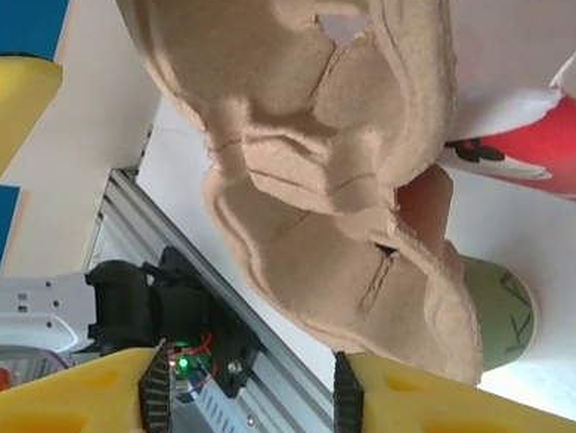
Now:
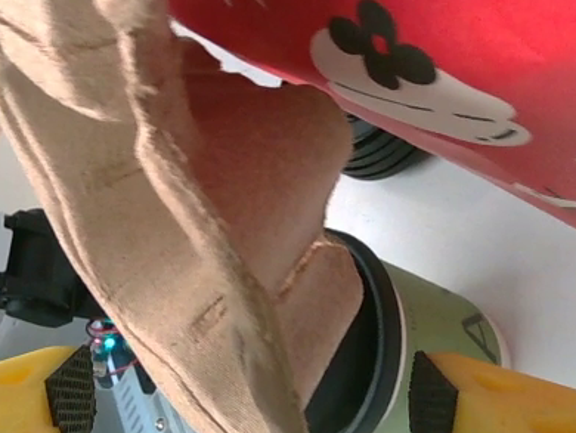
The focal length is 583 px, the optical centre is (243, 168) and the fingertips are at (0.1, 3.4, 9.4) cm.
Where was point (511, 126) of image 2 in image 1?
[543, 172]
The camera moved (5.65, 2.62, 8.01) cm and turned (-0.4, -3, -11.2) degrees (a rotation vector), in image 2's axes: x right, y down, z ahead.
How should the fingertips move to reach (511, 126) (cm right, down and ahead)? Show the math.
In image 1: (543, 172)
Lens distortion: small
With the camera's turn undone = (543, 172) rotated by (0.4, 3, 11.2) degrees = (576, 231)
Disparity in y = 231 - 126 = 105 px
Pixels from centre = 231 - 168 = 63 px
Depth = (focal length * move down - pixels from centre * move ahead) / disparity = (583 * 2.62 - 63 * 8.01) / 105 = (1527.46 - 504.63) / 105 = 1022.83 / 105 = 9.7 cm
Right of the camera = (x - centre x) * depth / focal length = (511 - 243) * 9.7 / 583 = 4.5 cm
Down from the camera = (y - centre y) * depth / focal length = (126 - 168) * 9.7 / 583 = -0.7 cm
Offset = (right, down, depth) - fingertips = (4.5, -0.7, 9.7) - (0.1, 3.4, 9.4) = (4.4, -4.1, 0.3) cm
If I closed now, would that point be between the fingertips? no
